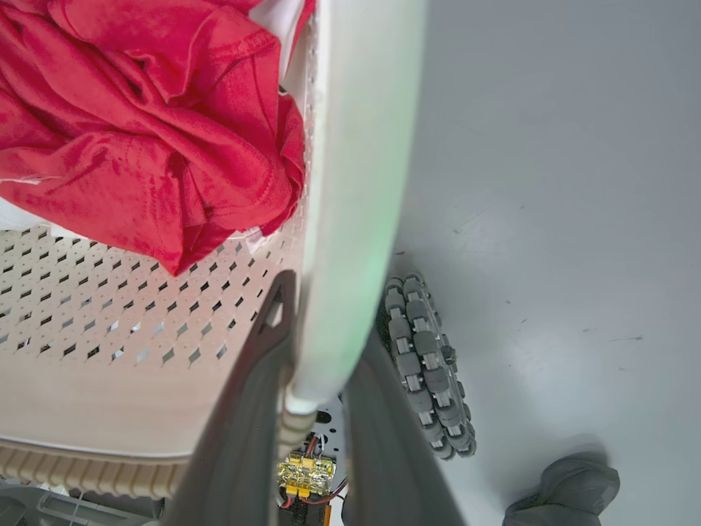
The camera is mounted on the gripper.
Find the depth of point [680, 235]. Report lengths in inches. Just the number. 18.0
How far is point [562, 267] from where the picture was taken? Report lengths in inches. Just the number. 18.8
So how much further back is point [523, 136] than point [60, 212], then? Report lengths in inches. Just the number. 9.8
